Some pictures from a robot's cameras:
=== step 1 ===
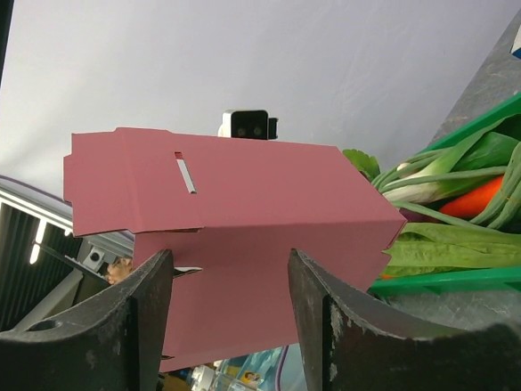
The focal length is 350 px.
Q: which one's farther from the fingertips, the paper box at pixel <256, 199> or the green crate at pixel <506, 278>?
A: green crate
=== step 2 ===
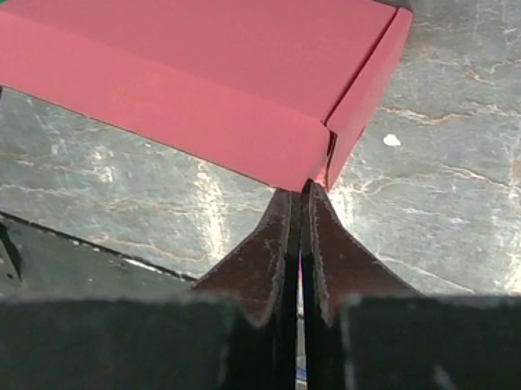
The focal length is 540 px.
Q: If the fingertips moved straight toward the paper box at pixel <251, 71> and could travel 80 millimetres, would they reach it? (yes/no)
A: Yes
